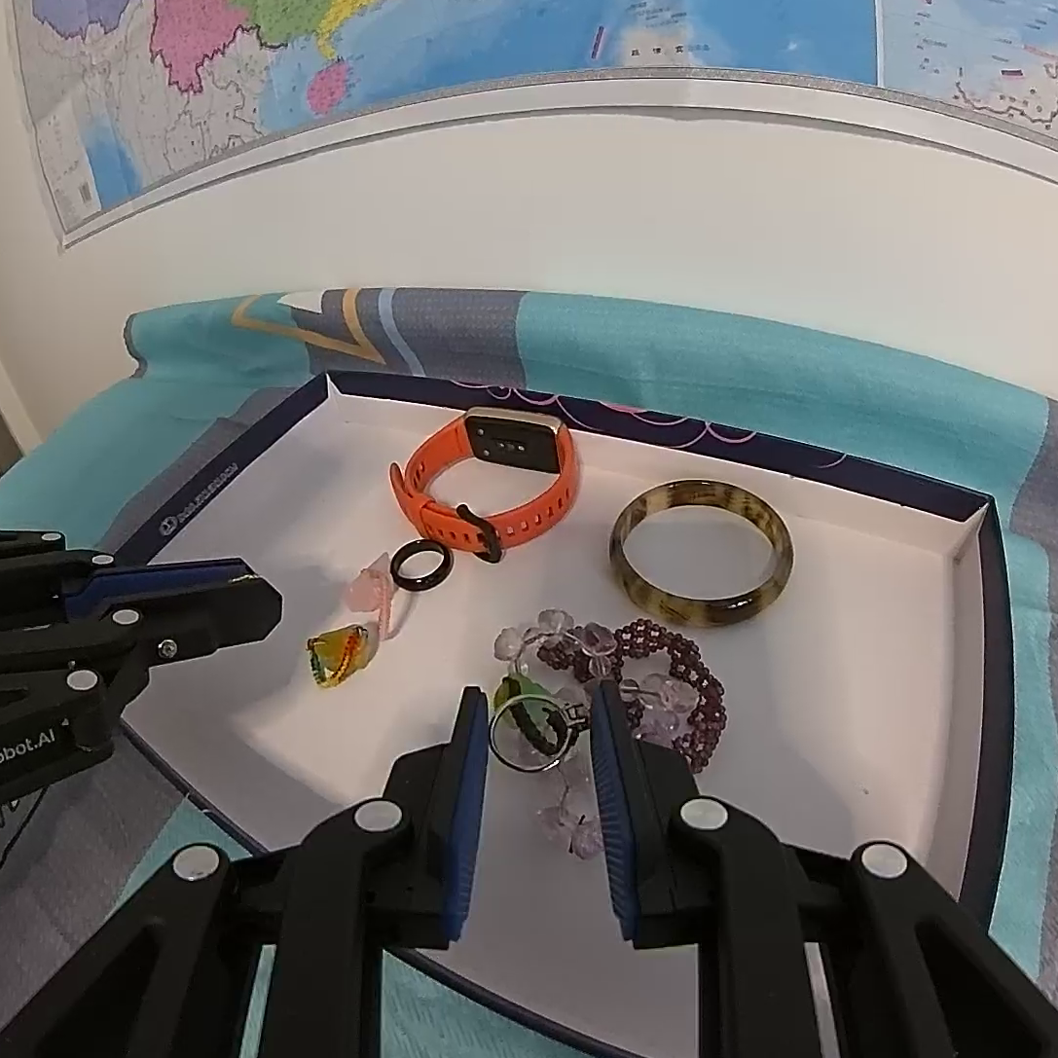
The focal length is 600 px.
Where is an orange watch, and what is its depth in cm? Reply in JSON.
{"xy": [522, 440], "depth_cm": 23.1}
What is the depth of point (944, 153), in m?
0.150
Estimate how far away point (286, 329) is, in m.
0.357
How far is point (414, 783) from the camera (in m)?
0.090
